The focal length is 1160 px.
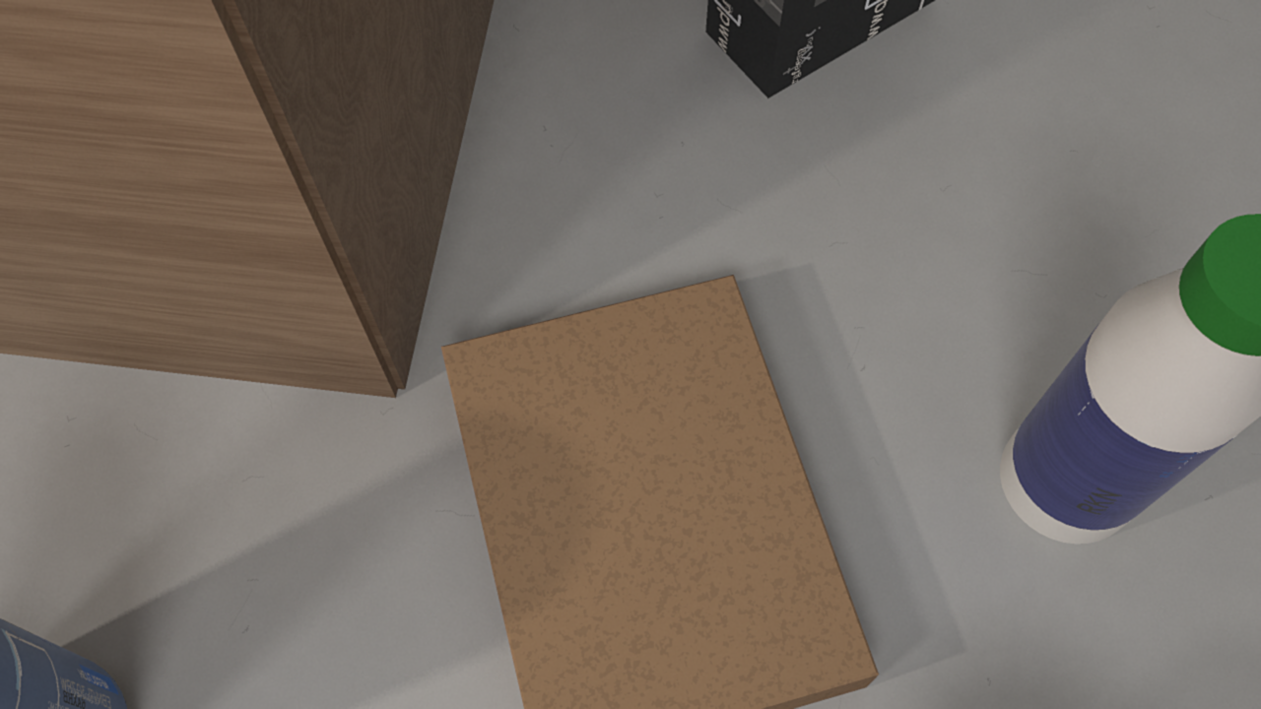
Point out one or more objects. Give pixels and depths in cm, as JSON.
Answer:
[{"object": "bottle", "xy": [1145, 395], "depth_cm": 28.8}]

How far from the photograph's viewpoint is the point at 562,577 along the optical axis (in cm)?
34.6

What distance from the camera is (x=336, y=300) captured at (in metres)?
0.335

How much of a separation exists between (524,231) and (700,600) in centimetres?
15.5

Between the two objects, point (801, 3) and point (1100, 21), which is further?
point (1100, 21)

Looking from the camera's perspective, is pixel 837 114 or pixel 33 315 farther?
pixel 837 114

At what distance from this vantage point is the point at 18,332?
0.386 m

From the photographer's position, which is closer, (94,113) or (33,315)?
(94,113)

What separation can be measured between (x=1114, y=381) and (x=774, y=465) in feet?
0.347

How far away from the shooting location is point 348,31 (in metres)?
0.299

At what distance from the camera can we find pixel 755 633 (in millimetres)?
338

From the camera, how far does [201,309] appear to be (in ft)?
1.155

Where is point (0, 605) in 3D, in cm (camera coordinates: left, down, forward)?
(19.8, 7.9, 36.6)

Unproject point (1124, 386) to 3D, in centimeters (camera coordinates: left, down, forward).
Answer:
(-12.4, 0.8, 29.2)

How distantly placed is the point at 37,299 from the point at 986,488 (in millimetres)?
307

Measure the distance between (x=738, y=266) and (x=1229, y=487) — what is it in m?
0.179

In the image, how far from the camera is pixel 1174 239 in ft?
1.386

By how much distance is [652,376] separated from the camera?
0.374 m
